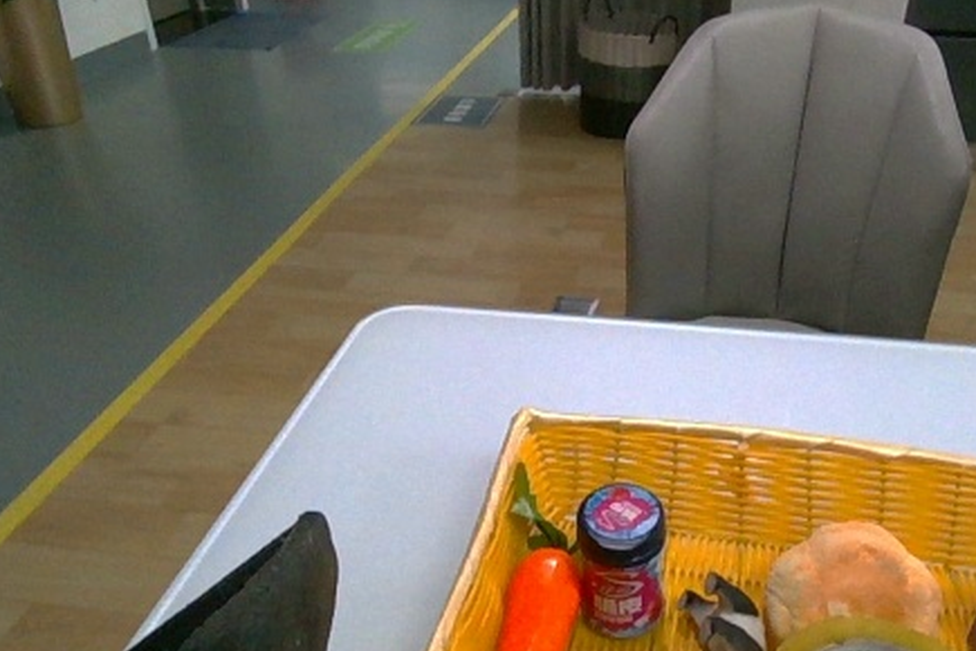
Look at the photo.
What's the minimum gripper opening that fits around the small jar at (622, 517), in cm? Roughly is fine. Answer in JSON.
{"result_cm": 4}
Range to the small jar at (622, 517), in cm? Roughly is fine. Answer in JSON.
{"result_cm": 46}
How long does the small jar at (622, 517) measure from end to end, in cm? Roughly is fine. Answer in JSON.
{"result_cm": 9}
